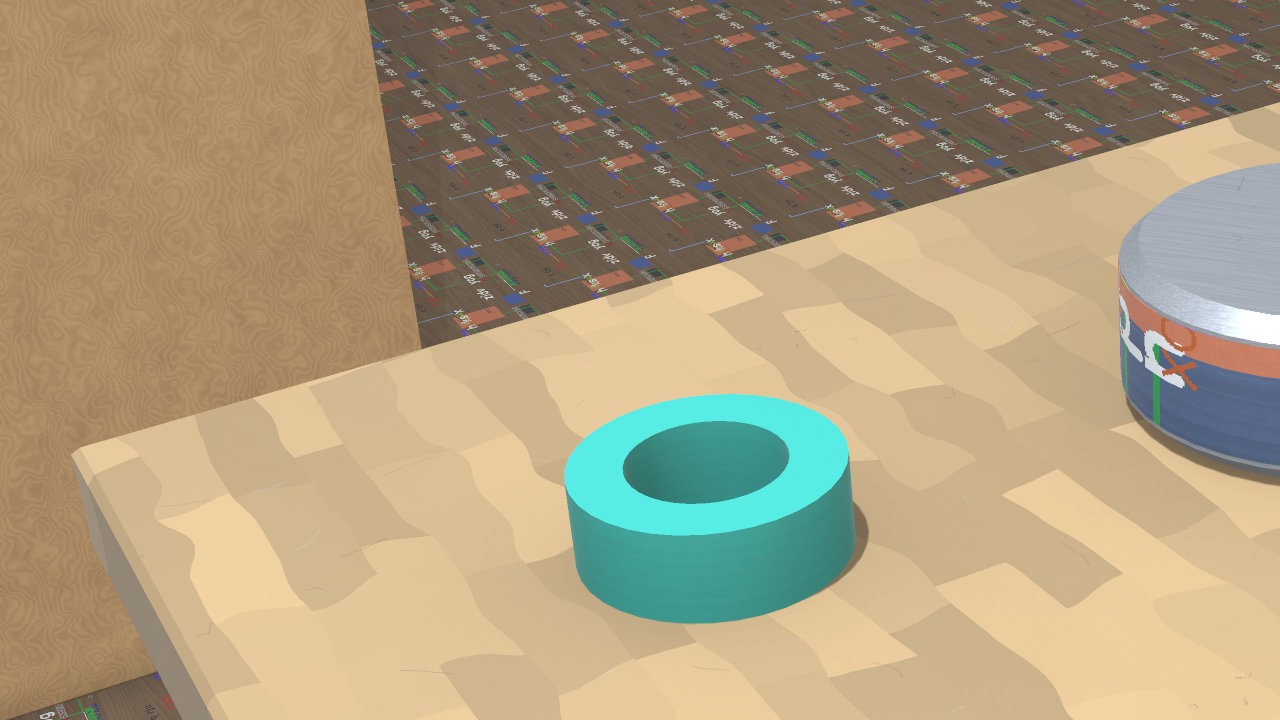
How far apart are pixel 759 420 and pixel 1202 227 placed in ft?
0.331

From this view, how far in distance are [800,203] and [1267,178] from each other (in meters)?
2.449

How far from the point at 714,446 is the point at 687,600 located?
44 millimetres

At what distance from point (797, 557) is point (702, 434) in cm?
4.2

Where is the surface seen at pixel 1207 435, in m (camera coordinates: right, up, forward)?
(0.111, -0.015, 0.484)

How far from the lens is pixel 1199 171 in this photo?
0.618m

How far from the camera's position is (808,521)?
0.456 meters

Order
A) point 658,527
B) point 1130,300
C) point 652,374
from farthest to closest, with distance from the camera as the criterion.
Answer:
point 652,374, point 1130,300, point 658,527

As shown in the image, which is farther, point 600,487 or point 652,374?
point 652,374

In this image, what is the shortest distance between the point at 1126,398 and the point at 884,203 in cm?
243.8

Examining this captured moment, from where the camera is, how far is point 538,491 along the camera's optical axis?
50.9cm

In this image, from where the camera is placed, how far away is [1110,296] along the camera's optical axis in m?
0.561

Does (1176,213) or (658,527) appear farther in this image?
(1176,213)

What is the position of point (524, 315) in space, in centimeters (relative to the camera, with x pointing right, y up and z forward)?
(-12.9, 5.0, 277.0)

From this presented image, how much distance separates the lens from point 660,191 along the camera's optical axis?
304.6 cm

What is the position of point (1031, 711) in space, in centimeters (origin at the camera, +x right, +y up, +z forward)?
(6.7, -6.0, 42.3)

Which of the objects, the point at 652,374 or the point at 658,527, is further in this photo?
the point at 652,374

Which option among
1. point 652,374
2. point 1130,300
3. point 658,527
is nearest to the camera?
point 658,527

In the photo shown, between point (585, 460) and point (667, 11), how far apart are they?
3.216 m

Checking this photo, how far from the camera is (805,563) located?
18.06 inches

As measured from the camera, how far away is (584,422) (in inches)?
21.01

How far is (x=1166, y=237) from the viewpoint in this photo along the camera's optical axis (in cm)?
50.3

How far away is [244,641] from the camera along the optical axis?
1.540ft
